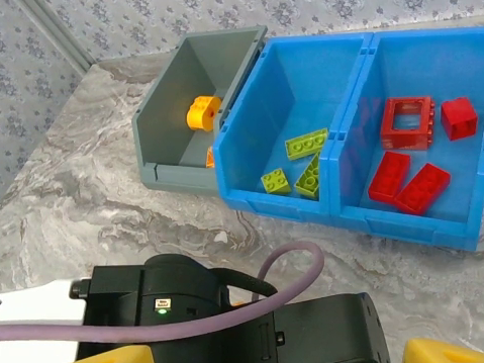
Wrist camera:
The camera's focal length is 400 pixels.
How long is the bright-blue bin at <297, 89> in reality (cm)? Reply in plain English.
Around 24.8 cm long.
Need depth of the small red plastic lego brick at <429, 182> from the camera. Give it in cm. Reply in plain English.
Around 45.9 cm.
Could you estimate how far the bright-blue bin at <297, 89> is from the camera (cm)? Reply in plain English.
I'd estimate 61.0 cm.
